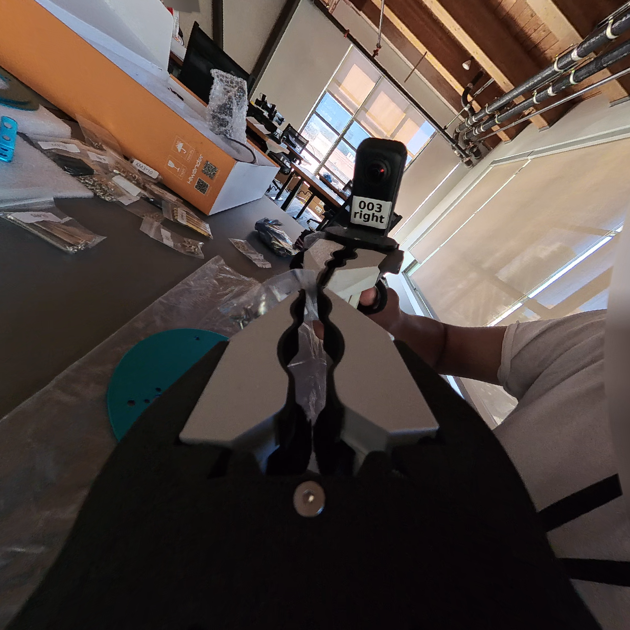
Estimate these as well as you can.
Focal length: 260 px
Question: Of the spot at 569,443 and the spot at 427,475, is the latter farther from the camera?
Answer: no

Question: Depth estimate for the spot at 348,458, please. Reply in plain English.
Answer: Roughly 21.2 cm from the viewpoint.

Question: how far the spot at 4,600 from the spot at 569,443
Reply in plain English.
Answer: Around 38.8 cm.

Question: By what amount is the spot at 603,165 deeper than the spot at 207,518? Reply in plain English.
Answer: The spot at 603,165 sits 235.2 cm further back.

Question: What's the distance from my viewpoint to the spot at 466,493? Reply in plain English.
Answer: Maybe 5.4 cm.

